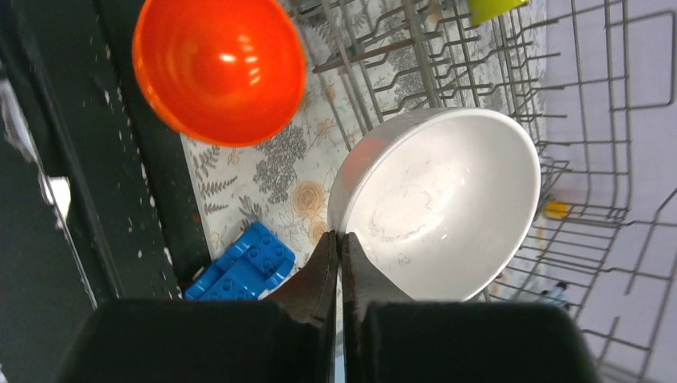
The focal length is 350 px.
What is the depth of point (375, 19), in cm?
40.2
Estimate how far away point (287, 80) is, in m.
0.27
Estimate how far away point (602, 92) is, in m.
0.63
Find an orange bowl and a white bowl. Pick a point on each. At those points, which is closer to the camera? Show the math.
Orange bowl: at (219, 63), depth: about 25.1 cm
White bowl: at (433, 197), depth: about 20.3 cm
Depths: 20.3 < 25.1
Closer: white bowl
